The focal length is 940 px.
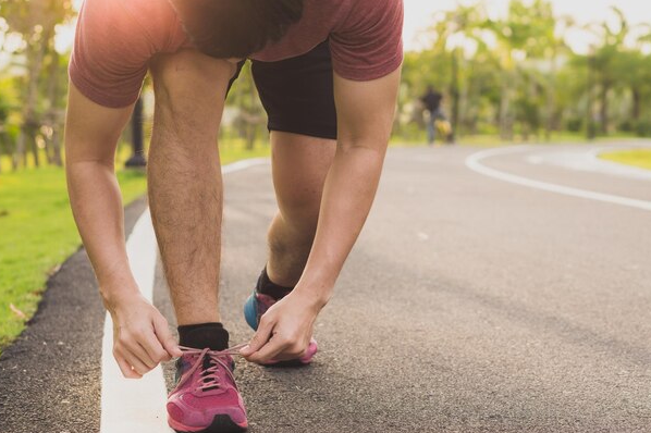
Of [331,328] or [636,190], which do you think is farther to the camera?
[636,190]

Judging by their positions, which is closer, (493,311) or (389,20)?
(389,20)

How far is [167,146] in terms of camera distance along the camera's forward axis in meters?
2.40

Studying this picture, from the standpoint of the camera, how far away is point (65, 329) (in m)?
3.38

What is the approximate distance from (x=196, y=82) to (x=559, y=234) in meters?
4.54

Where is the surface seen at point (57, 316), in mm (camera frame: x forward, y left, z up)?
(3629, 1040, -386)

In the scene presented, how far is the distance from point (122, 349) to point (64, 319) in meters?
1.46

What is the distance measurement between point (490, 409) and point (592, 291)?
1.99 metres

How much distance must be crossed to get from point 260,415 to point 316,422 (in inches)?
6.2

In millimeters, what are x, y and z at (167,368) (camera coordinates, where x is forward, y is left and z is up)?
(2861, 484, -464)

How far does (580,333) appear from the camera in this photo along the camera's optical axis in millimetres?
3434

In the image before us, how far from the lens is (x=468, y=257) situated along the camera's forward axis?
17.5 ft

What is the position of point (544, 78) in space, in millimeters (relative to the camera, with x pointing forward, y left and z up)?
(65124, -15253, 9576)

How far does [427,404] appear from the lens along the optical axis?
2534mm

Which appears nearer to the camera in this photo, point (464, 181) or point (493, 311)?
point (493, 311)

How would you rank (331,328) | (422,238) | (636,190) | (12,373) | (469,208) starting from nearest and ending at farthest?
(12,373) < (331,328) < (422,238) < (469,208) < (636,190)

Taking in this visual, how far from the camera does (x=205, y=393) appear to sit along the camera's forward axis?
2324 millimetres

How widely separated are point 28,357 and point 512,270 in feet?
8.97

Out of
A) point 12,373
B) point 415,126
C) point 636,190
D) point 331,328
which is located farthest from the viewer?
point 415,126

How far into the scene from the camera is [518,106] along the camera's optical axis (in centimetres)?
4656

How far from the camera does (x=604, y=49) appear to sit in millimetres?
64310

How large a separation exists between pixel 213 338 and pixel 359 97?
28.3 inches

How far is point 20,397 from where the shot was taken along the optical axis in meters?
2.53
